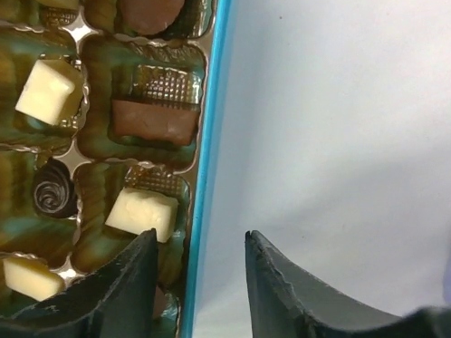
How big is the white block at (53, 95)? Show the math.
Real size: about 2.5 cm
Endpoints: (42, 122), (69, 63)
Apparent size = sqrt((69 - 42)^2 + (122 - 63)^2) = 65 px
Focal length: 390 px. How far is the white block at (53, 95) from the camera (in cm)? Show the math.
Depth = focal length * real size / apparent size = 390 * 2.5 / 65 = 15.0 cm
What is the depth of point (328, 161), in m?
0.18
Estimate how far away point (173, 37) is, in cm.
14.7
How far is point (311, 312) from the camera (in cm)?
7.2
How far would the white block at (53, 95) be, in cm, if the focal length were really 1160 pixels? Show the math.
Depth = focal length * real size / apparent size = 1160 * 2.5 / 65 = 44.6 cm
